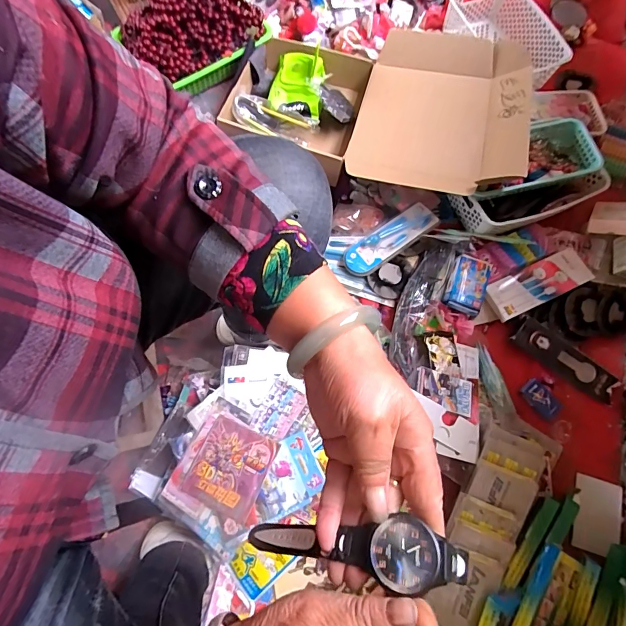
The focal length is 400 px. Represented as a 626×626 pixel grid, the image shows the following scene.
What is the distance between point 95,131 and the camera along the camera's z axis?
22.3 cm

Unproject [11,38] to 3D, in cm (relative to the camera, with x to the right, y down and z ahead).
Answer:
(-12.5, -11.4, 16.0)

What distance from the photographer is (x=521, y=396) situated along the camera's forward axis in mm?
749

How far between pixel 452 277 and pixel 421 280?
0.065 metres

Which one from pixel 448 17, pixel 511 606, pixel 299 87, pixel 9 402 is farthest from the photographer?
pixel 448 17

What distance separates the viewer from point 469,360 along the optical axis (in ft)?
2.465

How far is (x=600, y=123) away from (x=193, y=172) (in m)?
1.004

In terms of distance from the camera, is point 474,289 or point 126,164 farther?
point 474,289

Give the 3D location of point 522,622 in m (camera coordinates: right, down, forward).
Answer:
(0.292, 0.430, 0.570)

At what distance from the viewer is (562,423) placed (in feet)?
2.400

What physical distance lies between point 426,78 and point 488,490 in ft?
2.749

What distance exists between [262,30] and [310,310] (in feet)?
3.055

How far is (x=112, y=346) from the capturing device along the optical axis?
264mm

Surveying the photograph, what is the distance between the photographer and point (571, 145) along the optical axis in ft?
2.609

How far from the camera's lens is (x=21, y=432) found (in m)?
0.209

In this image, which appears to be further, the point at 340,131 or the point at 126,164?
the point at 340,131

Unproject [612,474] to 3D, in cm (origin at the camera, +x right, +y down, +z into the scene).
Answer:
(53.9, 29.0, 72.4)

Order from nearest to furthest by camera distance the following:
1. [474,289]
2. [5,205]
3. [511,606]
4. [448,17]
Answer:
[5,205] → [511,606] → [474,289] → [448,17]

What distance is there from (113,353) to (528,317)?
740 millimetres

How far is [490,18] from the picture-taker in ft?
3.257

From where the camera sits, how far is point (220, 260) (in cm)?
27.2

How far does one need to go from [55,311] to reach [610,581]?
790 millimetres

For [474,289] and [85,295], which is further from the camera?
[474,289]
